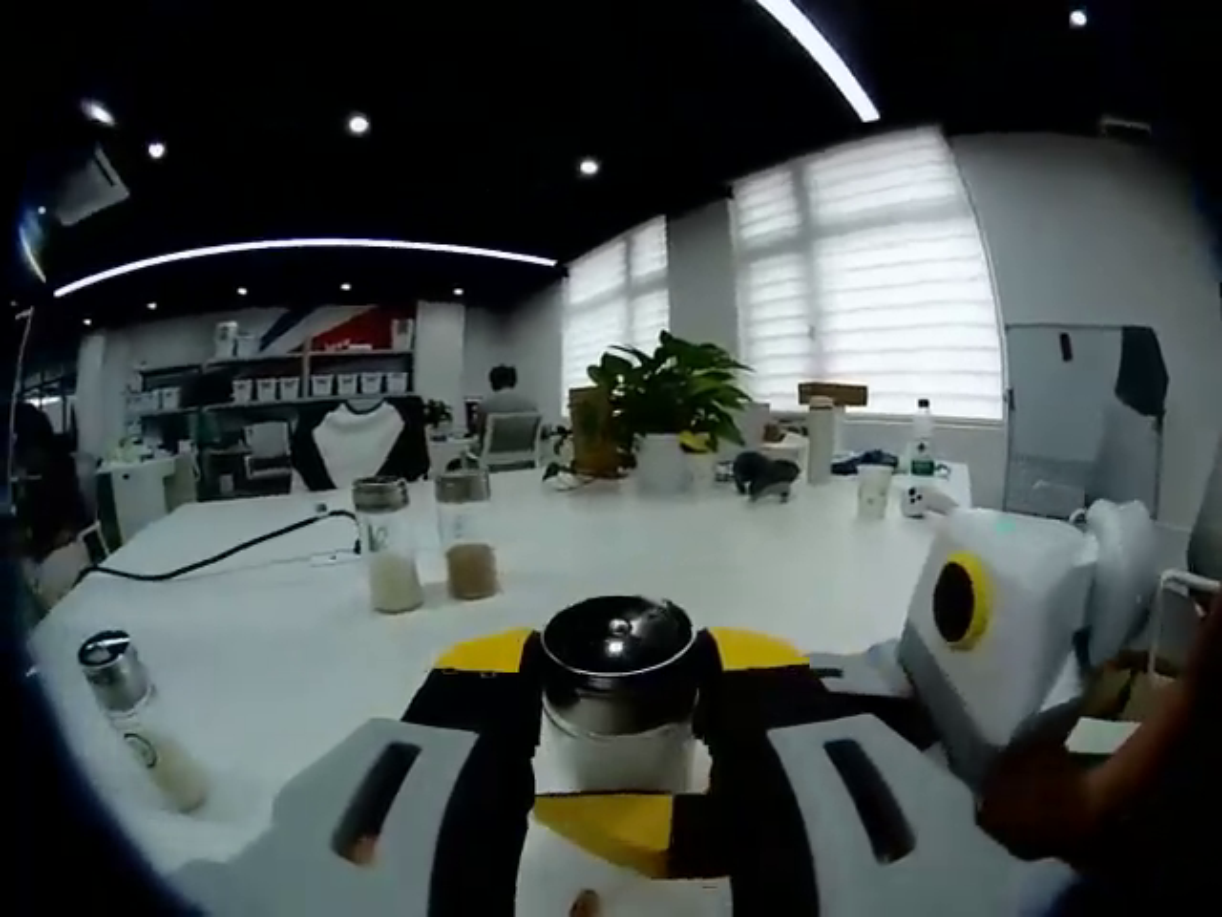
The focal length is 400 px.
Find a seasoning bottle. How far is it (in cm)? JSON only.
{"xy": [379, 497], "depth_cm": 29.7}
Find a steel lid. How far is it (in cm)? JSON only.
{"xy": [608, 635], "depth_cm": 10.4}
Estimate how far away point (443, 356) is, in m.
4.769
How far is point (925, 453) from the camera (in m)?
0.762
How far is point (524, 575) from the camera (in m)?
0.423
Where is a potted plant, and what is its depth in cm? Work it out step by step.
Location: (676, 400)
Edges: (613, 431), (736, 386)
Span in pixels = sqrt((736 - 613)^2 + (431 - 386)^2) = 131 px
Physical span: about 29.6 cm
Distance = focal length * physical span / span in pixels = 400 * 29.6 / 131 = 90.4 cm
